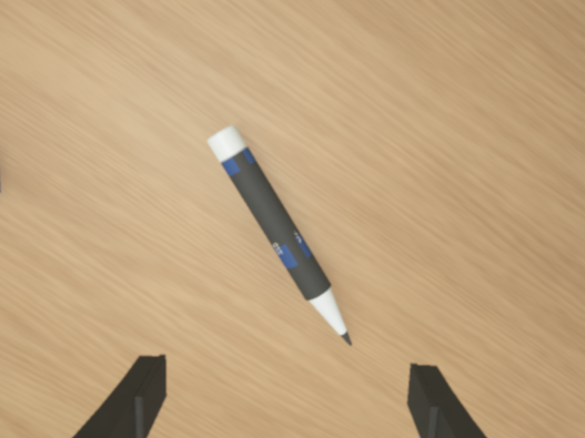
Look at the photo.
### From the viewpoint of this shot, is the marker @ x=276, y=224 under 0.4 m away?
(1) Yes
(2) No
1

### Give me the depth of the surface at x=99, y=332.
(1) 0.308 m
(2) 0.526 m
1

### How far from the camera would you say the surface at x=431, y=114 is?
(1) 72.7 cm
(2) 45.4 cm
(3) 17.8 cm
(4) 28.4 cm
4

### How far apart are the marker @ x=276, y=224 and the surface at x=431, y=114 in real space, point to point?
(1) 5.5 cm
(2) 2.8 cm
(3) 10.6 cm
3

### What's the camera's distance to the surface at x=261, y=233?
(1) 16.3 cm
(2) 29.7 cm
2

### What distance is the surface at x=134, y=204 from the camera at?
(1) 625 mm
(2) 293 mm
2

